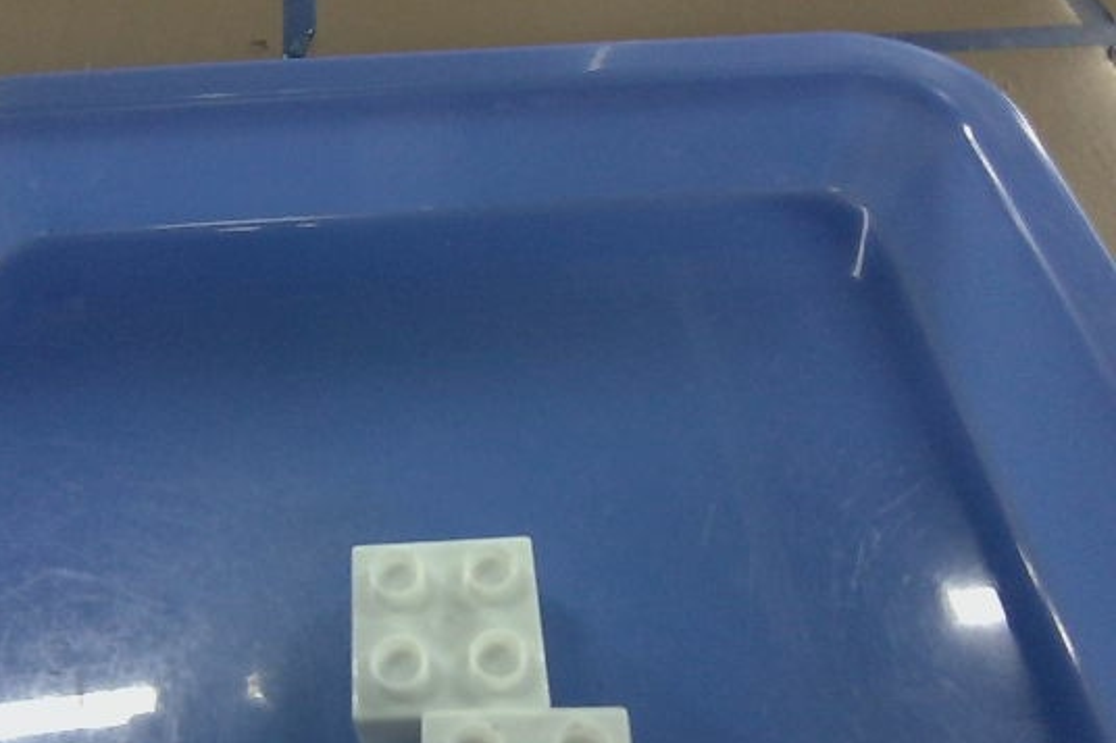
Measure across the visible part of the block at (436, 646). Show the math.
Physical size ≈ 3.1 cm
Endpoints: (353, 651), (542, 640)
Size in the image = √((542 − 353)² + (651 − 640)²) = 189 px
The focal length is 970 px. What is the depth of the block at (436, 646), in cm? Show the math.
Depth = focal length × physical size / size in the image = 970 × 3.1 / 189 = 15.9 cm
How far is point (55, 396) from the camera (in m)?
0.21
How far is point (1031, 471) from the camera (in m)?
0.19
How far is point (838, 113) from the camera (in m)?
0.23
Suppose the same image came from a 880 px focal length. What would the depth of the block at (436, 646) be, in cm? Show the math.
Depth = focal length × physical size / size in the image = 880 × 3.1 / 189 = 14.4 cm
